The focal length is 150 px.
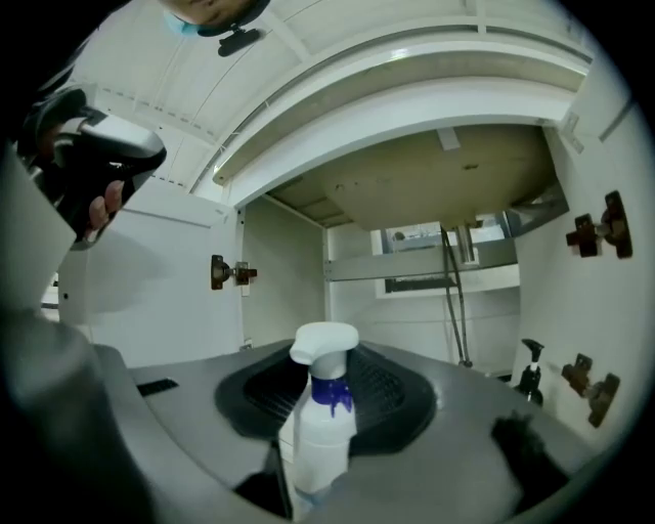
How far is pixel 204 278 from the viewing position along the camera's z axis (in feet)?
0.705

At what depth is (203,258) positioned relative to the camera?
0.216 metres

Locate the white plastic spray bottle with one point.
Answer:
(321, 420)

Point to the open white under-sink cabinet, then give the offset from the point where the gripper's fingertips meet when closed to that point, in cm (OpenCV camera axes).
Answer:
[282,291], offset (-12.3, 2.5, 30.2)

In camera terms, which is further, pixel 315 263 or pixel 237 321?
pixel 315 263

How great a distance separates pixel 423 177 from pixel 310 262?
0.424 m

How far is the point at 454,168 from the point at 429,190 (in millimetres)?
61

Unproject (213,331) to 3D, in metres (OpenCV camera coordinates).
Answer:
(-0.203, 0.118, 0.217)

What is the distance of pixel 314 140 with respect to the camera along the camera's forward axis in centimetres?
17.7

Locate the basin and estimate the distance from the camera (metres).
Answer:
[431, 184], 0.211 metres

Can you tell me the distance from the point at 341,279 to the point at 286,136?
0.503m

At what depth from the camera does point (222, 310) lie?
23.6cm

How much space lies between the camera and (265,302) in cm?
35.0

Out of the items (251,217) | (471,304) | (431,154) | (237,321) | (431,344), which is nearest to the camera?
(431,154)

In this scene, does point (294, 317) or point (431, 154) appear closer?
point (431, 154)

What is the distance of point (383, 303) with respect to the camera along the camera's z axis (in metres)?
0.557

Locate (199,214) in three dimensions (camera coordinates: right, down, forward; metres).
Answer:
(-0.224, -0.083, 0.210)

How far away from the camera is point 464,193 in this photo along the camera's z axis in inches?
8.52

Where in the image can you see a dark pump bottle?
[529,374]

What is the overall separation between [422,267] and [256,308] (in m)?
0.496

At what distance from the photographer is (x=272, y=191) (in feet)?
1.224
